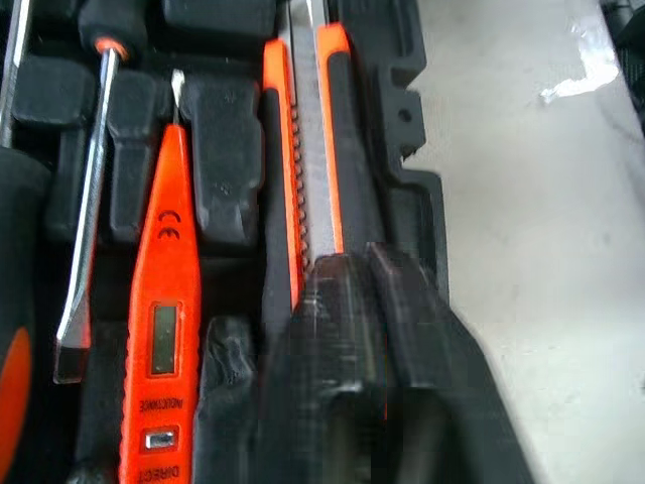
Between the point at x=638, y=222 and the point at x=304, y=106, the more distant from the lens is the point at x=638, y=222.
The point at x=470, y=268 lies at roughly 0.139 metres from the camera.
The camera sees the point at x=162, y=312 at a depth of 0.086 metres.
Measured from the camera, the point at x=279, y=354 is 0.062 metres away.
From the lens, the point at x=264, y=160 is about 0.106 metres away.
